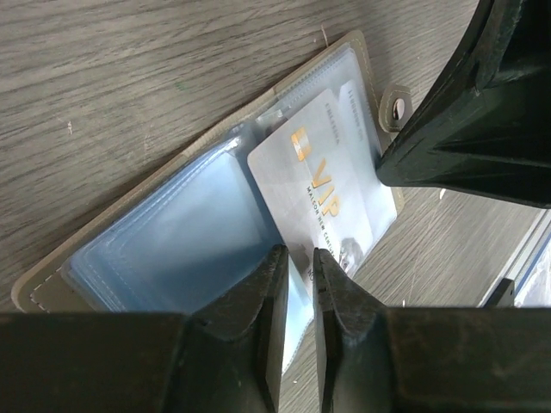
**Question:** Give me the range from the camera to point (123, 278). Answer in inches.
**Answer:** 4.5

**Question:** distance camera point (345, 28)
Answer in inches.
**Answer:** 6.4

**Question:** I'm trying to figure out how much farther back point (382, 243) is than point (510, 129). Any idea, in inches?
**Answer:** 3.3

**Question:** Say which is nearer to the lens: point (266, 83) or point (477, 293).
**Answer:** point (266, 83)

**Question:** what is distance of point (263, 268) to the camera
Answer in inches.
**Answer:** 4.6

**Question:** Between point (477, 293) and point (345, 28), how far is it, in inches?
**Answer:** 11.2

